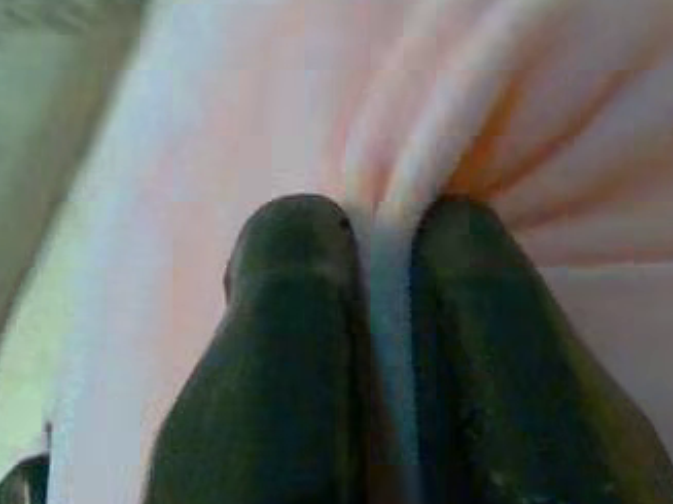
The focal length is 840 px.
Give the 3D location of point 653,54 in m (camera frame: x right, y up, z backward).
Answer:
(0.043, 0.027, -0.113)

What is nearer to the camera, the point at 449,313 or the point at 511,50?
the point at 449,313

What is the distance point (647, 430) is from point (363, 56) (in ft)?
0.240

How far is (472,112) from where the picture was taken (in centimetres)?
9.9

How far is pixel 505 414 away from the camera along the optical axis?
6.5cm

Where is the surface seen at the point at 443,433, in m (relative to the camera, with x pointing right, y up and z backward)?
(0.009, -0.015, -0.070)

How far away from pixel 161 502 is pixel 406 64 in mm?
68

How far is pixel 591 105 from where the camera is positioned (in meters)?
0.111

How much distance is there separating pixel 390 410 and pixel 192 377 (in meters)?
0.019

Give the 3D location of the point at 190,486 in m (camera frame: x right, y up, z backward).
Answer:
(-0.011, -0.017, -0.062)

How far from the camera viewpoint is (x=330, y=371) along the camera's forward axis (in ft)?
0.218

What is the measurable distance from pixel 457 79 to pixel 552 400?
0.162ft

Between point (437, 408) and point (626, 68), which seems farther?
point (626, 68)

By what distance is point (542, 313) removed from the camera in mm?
73

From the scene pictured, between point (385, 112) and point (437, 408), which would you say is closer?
point (437, 408)

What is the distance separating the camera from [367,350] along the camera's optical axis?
8.0 centimetres

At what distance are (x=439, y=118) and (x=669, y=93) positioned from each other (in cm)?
3.9

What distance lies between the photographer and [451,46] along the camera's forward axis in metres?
0.109

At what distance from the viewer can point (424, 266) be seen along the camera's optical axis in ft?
0.272

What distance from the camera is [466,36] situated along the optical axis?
0.110 metres
